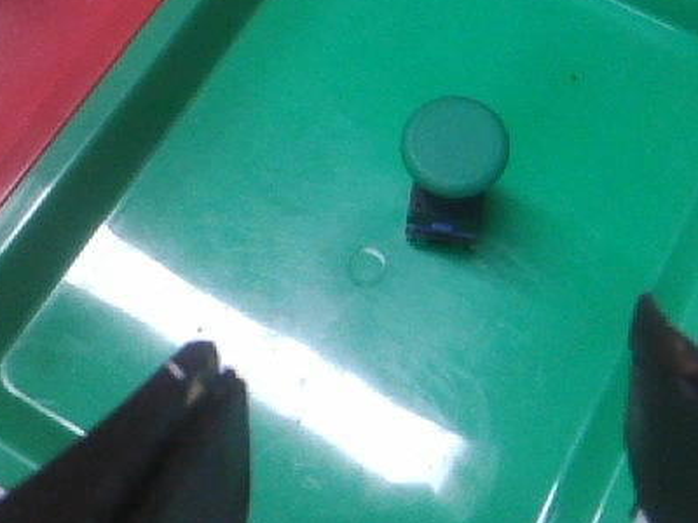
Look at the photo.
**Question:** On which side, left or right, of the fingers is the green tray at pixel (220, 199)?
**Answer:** left

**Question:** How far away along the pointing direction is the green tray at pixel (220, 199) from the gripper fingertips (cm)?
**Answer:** 23.6

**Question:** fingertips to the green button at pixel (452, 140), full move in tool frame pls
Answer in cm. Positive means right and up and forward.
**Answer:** (0.9, -2.5, 18.1)

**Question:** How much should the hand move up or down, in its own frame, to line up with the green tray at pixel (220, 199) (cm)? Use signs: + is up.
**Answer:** -7.1

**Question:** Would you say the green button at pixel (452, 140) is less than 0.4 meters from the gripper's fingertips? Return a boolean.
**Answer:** True

